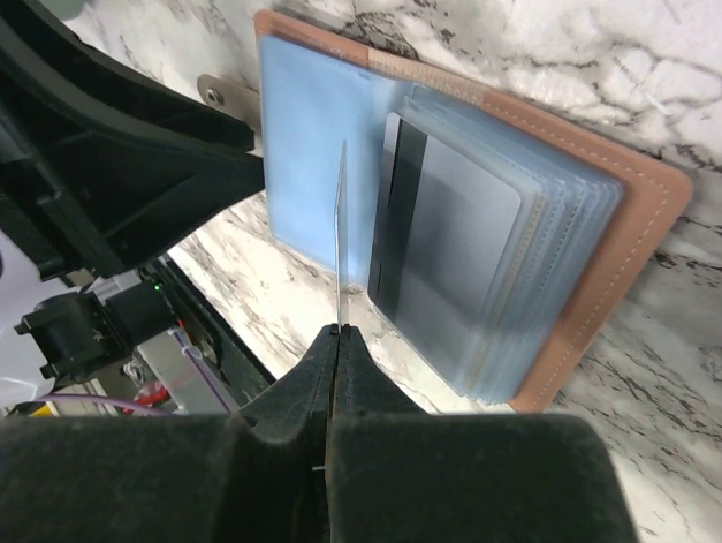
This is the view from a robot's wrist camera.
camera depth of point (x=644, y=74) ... 100 mm
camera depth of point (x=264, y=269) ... 305 mm
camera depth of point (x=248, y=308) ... 365 mm
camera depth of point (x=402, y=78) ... 144 mm
